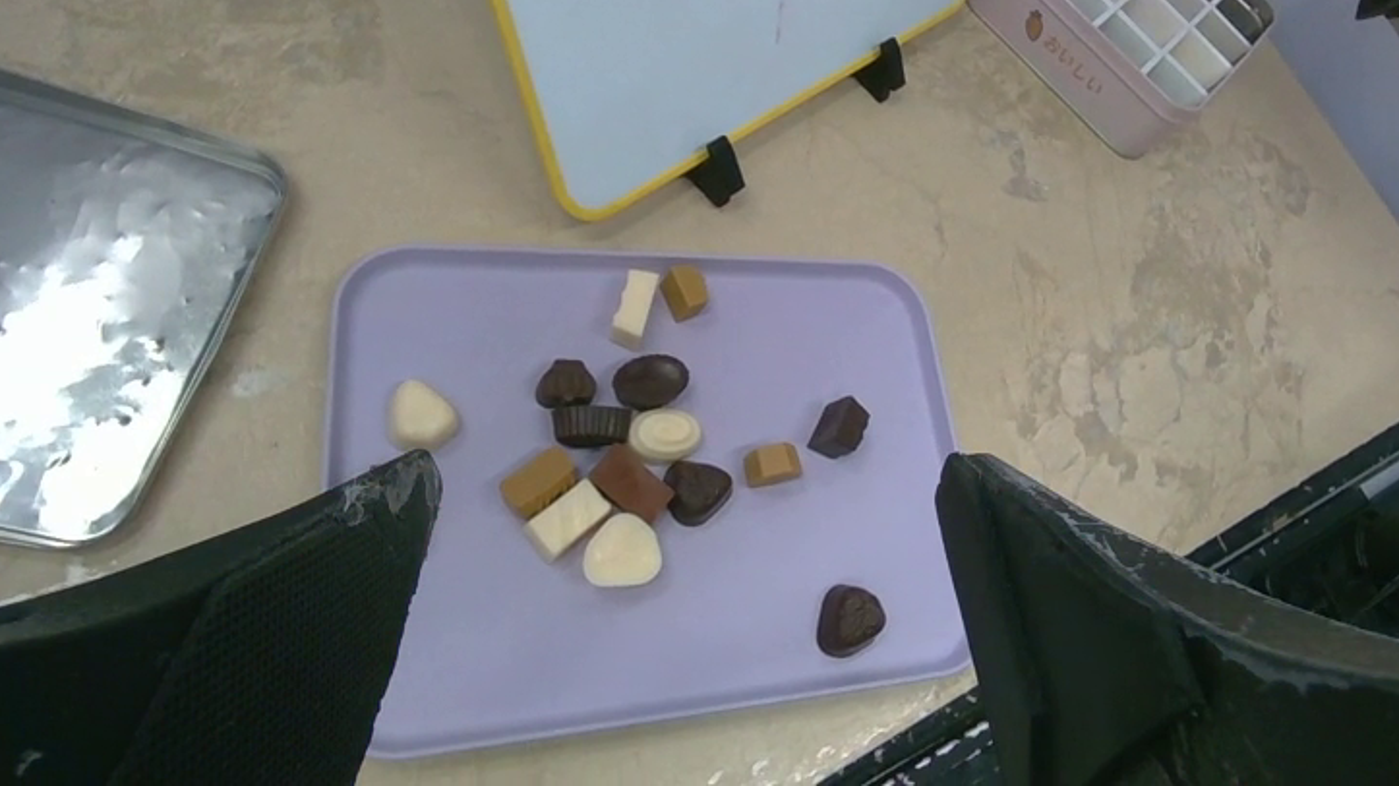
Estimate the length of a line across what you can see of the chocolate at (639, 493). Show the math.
Actual size ≈ 3.7 cm
Edge pixels: (603, 457), (660, 514)
Size in pixels = sqrt((660 - 603)^2 + (514 - 457)^2) = 81 px
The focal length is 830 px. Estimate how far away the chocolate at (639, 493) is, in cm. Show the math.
Depth = focal length * actual size / size in pixels = 830 * 3.7 / 81 = 37.9 cm
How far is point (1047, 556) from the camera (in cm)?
11.0
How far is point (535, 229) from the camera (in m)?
0.429
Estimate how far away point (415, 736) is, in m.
0.326
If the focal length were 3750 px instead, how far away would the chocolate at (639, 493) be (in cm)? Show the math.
Depth = focal length * actual size / size in pixels = 3750 * 3.7 / 81 = 171.3 cm
